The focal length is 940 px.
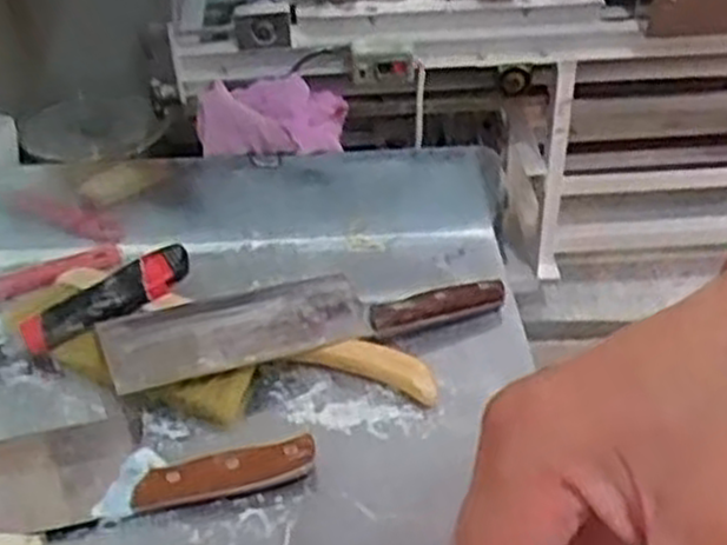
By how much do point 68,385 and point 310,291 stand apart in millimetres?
210

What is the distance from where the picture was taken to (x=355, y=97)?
5.559 ft

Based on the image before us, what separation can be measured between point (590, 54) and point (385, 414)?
1.22 meters

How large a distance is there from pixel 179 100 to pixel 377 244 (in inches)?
35.49

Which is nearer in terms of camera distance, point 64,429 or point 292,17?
point 64,429

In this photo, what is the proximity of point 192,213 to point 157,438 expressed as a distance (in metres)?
0.27

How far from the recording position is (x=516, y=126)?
2.08 m

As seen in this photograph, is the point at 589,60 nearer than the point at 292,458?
No

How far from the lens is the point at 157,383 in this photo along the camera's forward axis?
2.279 feet

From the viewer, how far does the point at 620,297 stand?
2.22 meters

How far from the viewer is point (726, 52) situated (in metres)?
1.80

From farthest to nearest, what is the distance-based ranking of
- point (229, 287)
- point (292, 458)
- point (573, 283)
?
1. point (573, 283)
2. point (229, 287)
3. point (292, 458)

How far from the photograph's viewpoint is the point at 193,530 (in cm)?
63.0

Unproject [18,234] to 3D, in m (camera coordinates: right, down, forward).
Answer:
(-0.320, -0.035, 0.872)

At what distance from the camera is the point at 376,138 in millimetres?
2257

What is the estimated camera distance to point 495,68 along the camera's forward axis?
1.74m

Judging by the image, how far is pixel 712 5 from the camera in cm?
171.4

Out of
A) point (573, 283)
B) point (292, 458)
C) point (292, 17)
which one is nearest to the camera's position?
point (292, 458)

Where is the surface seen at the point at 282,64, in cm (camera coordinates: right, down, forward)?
(-14.7, -37.8, 170.1)

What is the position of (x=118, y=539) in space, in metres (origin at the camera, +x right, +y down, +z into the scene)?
(-0.162, 0.176, 0.620)

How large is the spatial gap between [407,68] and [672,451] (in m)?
1.46

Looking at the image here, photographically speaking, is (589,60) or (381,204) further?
(589,60)

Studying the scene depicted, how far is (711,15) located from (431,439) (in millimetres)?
1341
